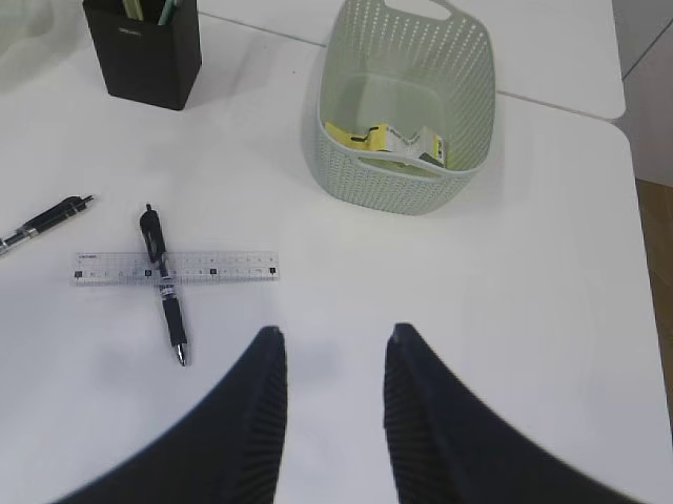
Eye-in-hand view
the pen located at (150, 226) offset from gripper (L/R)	left by 15 centimetres
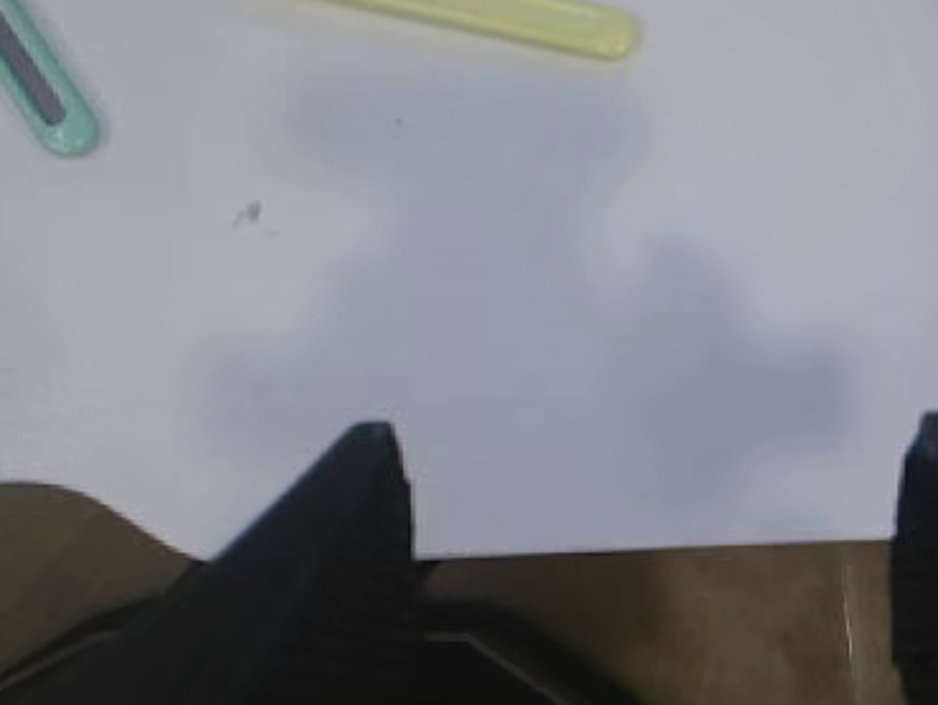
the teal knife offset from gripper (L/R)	left by 18 centimetres
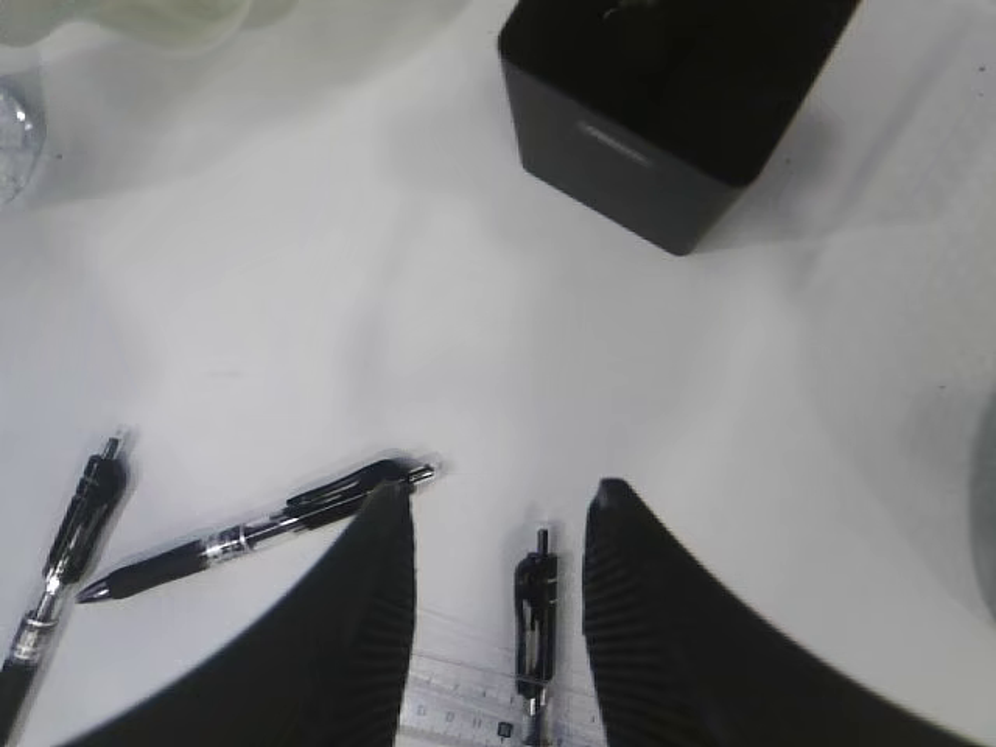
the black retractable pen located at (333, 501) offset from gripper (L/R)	left by 6 centimetres
